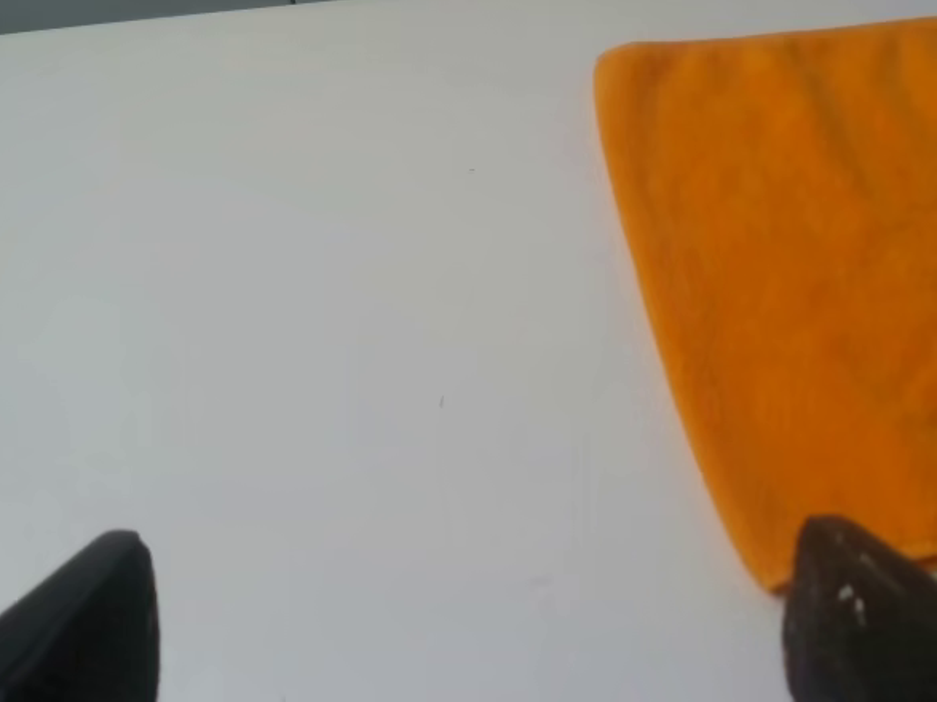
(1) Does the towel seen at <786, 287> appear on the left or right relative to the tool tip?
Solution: right
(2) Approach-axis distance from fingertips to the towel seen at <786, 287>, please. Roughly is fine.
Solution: about 340 mm
